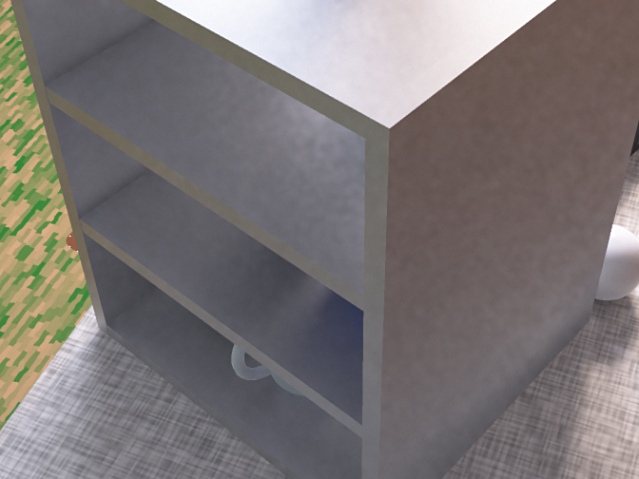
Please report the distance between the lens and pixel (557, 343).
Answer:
90.6 centimeters.
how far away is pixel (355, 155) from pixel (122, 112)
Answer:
16.2 centimeters.
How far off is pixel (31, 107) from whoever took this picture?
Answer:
248.9 centimeters.
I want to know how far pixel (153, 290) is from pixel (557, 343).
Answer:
35.5 centimeters.
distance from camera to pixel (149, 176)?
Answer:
87.5 centimeters.
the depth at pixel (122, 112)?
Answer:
72.7 centimeters.
